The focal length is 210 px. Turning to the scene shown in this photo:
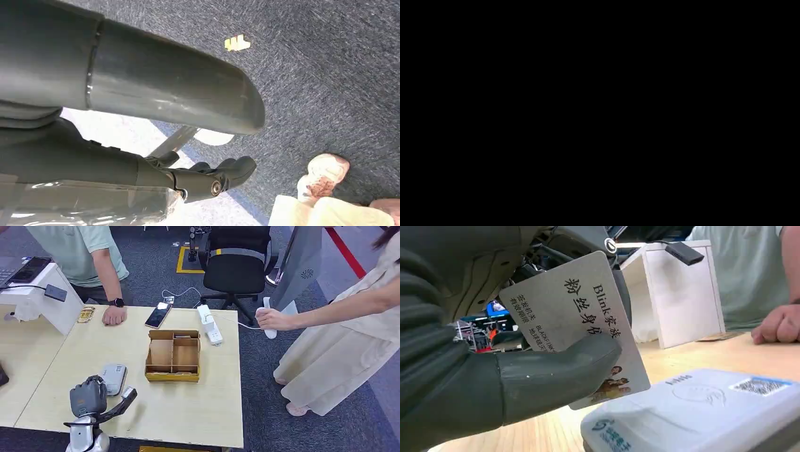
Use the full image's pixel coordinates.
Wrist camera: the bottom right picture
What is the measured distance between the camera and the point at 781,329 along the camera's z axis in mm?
312

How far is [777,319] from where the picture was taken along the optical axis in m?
0.32

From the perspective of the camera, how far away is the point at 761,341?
34.9 cm
